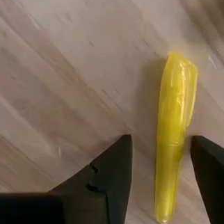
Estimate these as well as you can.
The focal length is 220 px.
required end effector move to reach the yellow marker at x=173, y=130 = Right by 0.2cm, up by 1.4cm, back by 1.4cm
